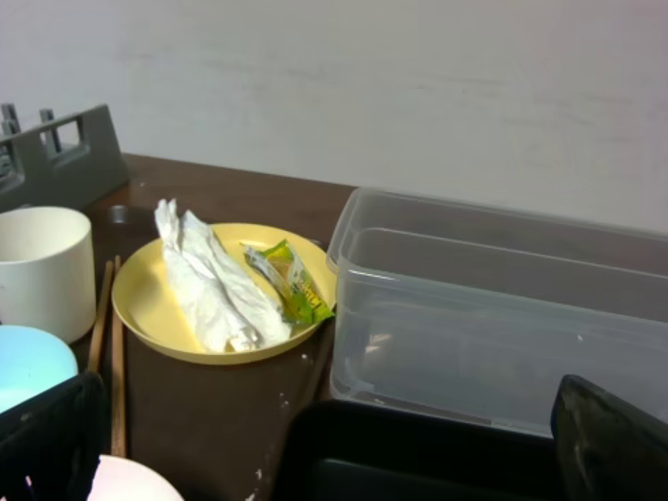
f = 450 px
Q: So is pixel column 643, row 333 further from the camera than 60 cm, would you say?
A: Nope
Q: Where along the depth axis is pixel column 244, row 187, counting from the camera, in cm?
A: 59.1 cm
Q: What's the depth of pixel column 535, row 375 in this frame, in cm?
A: 27.3 cm
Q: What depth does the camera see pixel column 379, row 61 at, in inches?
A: 21.3 in
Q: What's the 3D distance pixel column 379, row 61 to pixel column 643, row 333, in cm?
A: 41.6 cm
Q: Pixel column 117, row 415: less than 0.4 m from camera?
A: Yep
